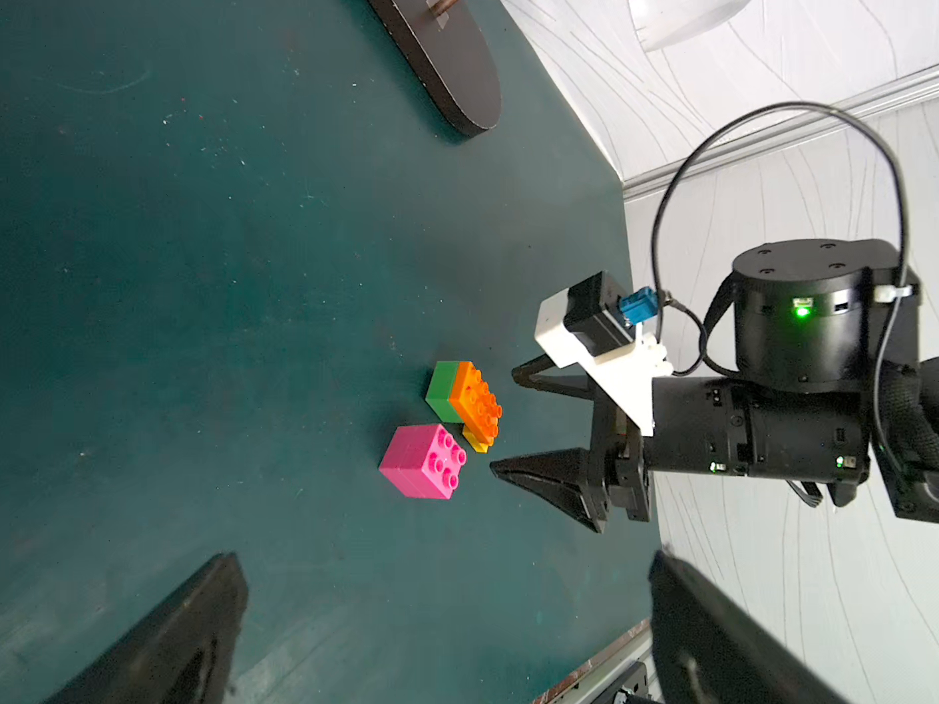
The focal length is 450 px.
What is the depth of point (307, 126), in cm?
27.6
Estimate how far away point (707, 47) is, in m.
0.635
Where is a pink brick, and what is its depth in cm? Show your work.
Location: (424, 460)
Edges: (409, 496), (441, 425)
Size in pixels = sqrt((441 - 409)^2 + (496 - 425)^2) = 78 px
Physical size ≈ 4.9 cm
Depth = focal length * physical size / size in pixels = 450 * 4.9 / 78 = 28.3 cm
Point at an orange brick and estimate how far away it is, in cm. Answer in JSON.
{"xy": [472, 401], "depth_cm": 31.6}
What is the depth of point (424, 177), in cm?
36.1
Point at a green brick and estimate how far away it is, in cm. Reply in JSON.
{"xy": [446, 368], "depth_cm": 32.3}
